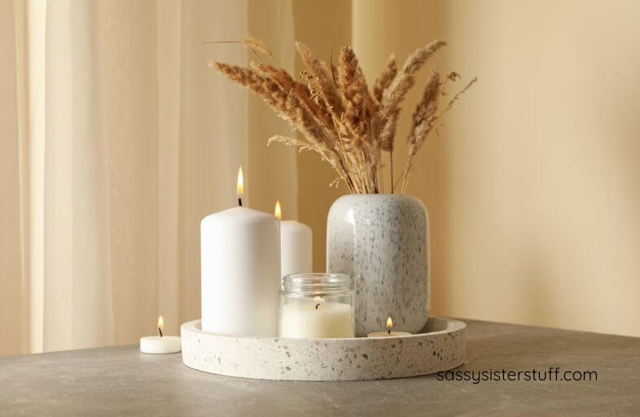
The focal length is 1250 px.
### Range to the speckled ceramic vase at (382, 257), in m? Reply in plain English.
The z-distance from the camera to the speckled ceramic vase at (382, 257) is 1.22 m.

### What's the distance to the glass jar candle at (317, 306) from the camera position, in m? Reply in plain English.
The z-distance from the camera to the glass jar candle at (317, 306) is 1.15 m.

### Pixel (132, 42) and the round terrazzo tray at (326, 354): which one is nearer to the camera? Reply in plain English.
In the depth comparison of pixel (132, 42) and the round terrazzo tray at (326, 354), the closer one is the round terrazzo tray at (326, 354).

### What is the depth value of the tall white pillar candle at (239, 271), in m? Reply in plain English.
Relative to the camera, the tall white pillar candle at (239, 271) sits at a depth of 1.16 m.

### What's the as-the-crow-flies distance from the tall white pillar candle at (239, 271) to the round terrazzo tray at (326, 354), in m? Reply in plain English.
A string stretched from the tall white pillar candle at (239, 271) to the round terrazzo tray at (326, 354) would measure 0.12 m.

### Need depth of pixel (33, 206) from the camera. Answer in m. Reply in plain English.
From the lens, pixel (33, 206) is about 1.56 m away.

